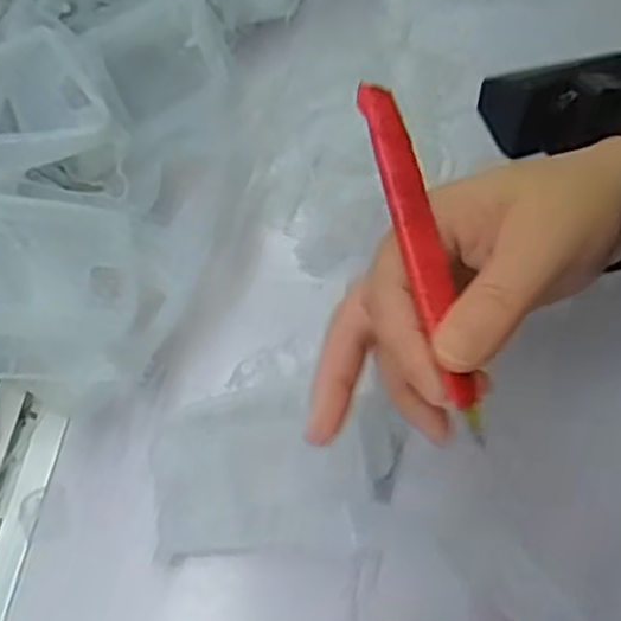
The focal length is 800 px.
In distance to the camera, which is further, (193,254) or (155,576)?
(193,254)

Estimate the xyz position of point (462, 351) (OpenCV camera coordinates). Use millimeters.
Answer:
(46, 12, 235)

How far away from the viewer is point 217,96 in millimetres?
382

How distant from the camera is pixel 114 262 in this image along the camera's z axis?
369 millimetres

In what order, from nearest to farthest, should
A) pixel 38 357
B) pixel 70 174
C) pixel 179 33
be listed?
pixel 38 357 < pixel 179 33 < pixel 70 174

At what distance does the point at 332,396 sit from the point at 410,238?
0.223ft

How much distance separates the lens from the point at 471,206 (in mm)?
261

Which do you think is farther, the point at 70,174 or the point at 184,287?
the point at 70,174

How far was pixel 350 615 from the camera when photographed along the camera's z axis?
35.5 centimetres

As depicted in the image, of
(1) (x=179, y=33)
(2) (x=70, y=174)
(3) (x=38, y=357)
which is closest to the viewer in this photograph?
(3) (x=38, y=357)

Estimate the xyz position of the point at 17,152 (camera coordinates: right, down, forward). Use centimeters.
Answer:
(-12.4, -6.7, 35.5)

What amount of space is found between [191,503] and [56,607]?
7.5 cm

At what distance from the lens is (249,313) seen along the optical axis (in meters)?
0.407

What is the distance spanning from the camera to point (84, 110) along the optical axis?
37.1 cm

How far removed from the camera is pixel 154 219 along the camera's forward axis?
385 mm

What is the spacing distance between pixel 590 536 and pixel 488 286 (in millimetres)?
185

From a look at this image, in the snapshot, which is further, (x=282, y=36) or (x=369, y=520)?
(x=282, y=36)

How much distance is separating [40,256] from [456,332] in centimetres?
20.1

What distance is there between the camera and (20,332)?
0.337 m

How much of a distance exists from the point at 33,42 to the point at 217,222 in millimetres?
111

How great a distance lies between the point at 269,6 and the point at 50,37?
13.8cm

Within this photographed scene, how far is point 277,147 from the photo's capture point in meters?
0.438

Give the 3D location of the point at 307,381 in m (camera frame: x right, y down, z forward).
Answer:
(-0.001, 0.034, 0.381)
